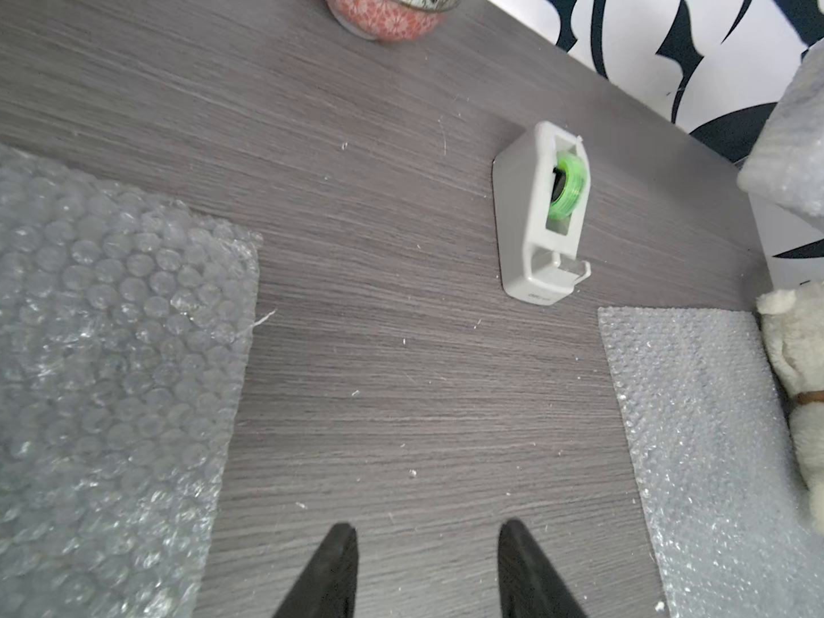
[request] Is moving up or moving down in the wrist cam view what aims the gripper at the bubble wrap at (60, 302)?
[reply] up
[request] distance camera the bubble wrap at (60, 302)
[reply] ~15.0cm
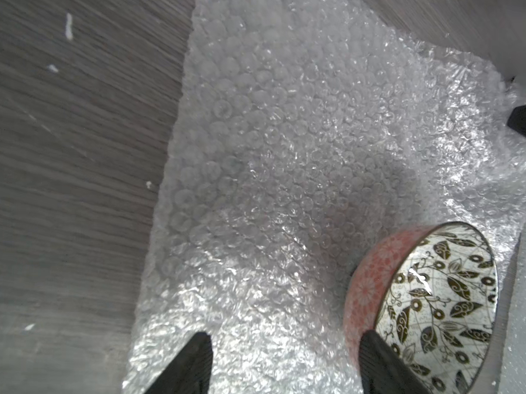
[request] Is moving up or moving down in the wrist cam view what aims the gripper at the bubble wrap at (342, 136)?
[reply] up
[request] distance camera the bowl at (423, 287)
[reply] ~19.2cm
